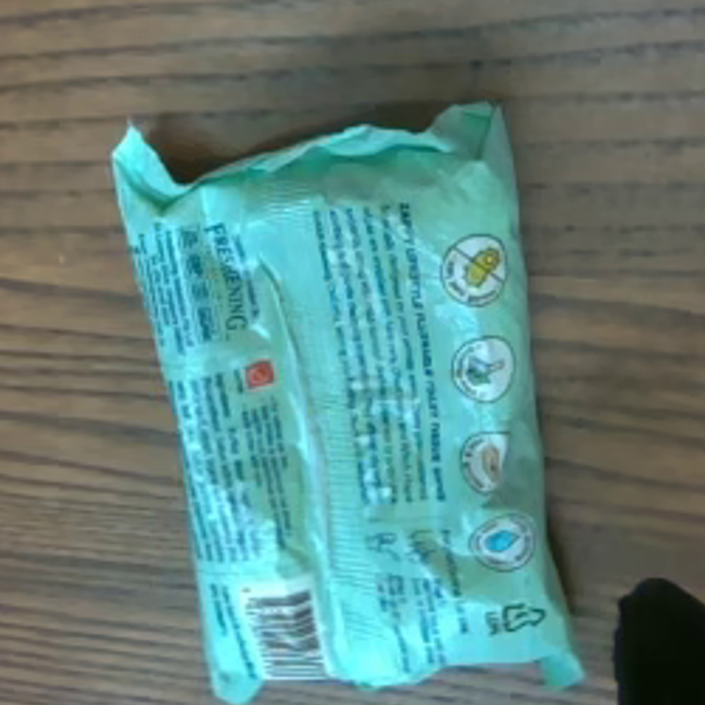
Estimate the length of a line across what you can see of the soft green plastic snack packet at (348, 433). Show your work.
Actual span ≈ 11.1 cm
Endpoints: (309, 138), (383, 686)
Span in pixels = √((383 − 309)² + (686 − 138)²) = 553 px
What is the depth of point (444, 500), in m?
0.17
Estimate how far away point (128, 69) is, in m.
0.19
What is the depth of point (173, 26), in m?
0.18
